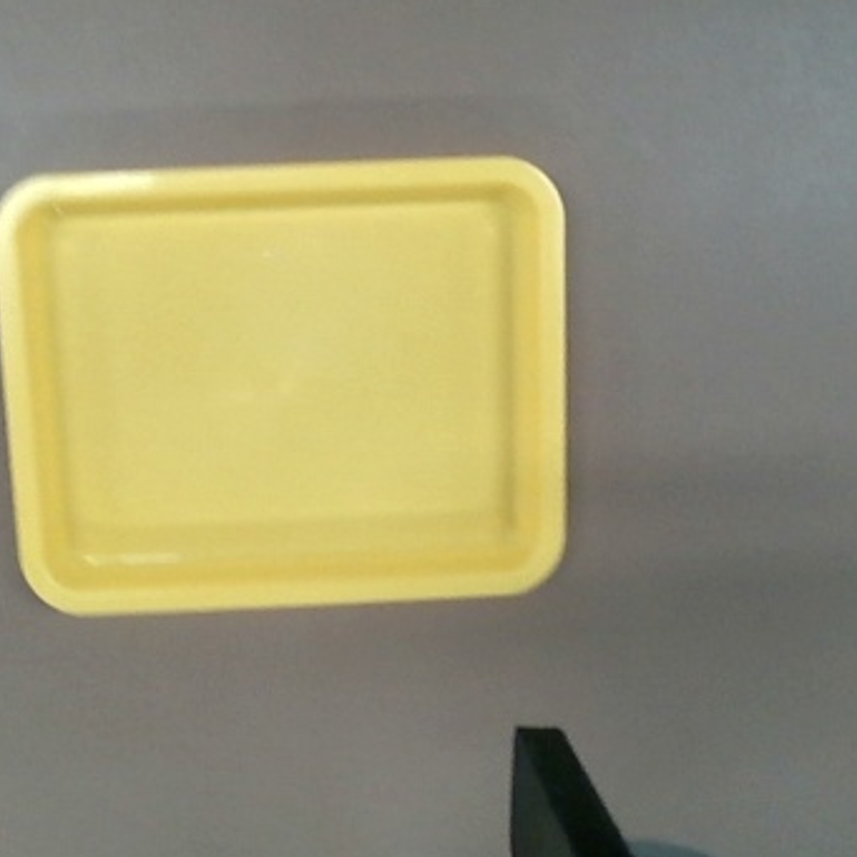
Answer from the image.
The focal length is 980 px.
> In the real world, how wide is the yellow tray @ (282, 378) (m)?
0.335
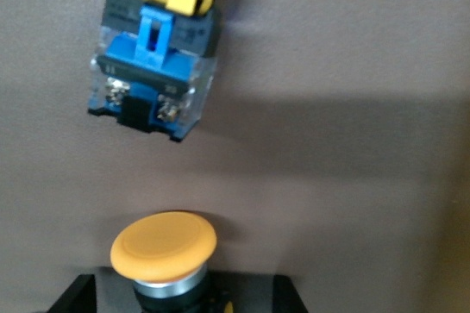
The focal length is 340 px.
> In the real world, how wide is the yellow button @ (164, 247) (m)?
0.038
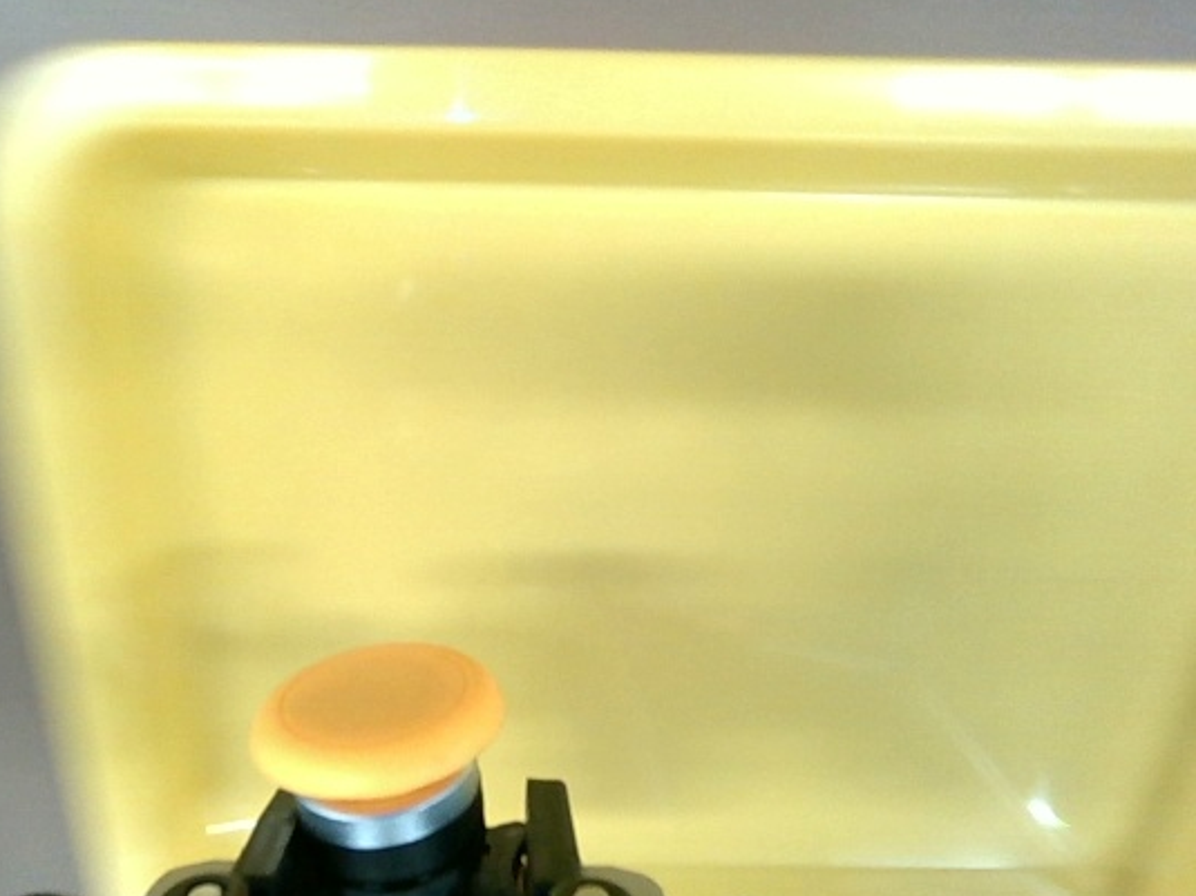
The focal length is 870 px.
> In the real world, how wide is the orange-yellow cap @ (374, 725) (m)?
0.040
